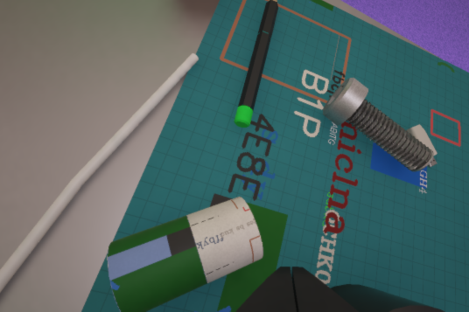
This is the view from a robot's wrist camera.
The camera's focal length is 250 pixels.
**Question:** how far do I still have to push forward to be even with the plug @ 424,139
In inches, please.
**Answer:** 4.2in.

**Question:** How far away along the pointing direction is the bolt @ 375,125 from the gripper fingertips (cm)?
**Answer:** 8.2cm.

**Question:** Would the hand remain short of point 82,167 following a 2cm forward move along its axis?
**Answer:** Yep.

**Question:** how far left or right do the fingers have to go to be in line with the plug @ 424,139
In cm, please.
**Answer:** 11.1cm to the right.

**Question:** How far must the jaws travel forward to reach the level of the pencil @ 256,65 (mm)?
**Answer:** 97mm.

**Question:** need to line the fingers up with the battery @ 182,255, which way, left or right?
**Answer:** Left.

